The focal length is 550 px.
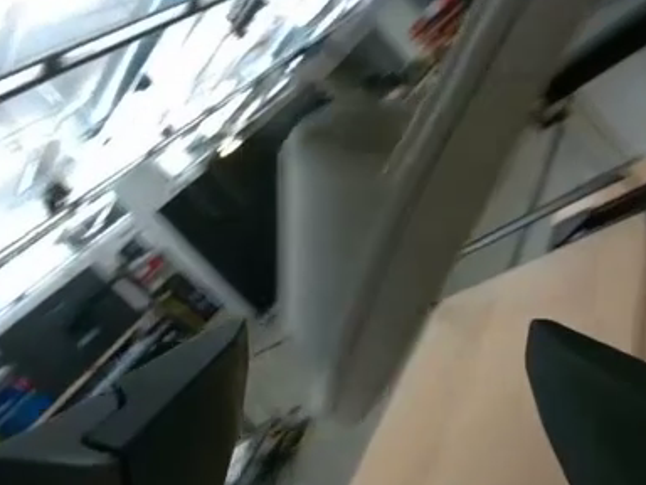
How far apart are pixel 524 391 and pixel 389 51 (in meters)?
4.787

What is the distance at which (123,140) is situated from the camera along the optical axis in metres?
4.831

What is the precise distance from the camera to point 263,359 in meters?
4.498

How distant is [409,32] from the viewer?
4692 millimetres

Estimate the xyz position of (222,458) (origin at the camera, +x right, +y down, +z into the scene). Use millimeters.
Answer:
(-16, 36, 90)

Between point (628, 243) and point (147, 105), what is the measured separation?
194.43 inches

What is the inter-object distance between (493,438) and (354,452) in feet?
7.700

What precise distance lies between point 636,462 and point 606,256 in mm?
319

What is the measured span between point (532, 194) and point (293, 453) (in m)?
2.059

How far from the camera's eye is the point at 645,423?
70 mm

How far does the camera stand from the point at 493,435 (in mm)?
304

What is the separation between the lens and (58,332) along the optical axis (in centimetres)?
280.1

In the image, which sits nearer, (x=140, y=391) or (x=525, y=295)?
(x=140, y=391)

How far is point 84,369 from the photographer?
2.798 m

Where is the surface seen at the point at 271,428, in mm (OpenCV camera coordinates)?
(-290, 1055, 3093)

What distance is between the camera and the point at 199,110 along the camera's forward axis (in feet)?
16.069

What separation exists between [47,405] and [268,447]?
1.143 meters

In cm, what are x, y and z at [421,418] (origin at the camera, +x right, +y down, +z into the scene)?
(6.8, 12.2, 37.5)

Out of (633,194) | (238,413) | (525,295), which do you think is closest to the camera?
(238,413)

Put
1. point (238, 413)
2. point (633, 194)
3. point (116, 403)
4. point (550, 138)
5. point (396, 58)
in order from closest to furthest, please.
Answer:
point (116, 403)
point (238, 413)
point (633, 194)
point (550, 138)
point (396, 58)

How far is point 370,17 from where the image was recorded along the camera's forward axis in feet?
15.322

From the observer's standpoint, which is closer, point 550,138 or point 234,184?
point 550,138
